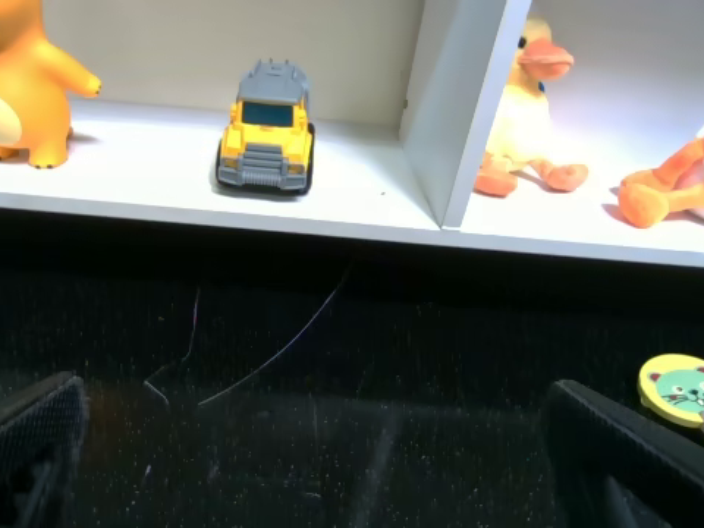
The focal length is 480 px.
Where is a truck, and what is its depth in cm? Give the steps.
Pixel: (267, 144)
Edge pixels: (231, 120), (314, 130)
Size in the image = sqrt((314 - 231)^2 + (130 - 120)^2) = 84 px
True size: about 5.4 cm
Distance = focal length * true size / size in the image = 480 * 5.4 / 84 = 30.9 cm
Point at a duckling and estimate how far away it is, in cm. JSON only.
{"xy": [521, 140], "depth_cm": 34.0}
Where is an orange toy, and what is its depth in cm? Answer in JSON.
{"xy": [19, 74], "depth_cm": 28.8}
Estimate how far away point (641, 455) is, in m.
0.069
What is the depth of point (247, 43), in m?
0.421
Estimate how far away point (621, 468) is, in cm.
7.3
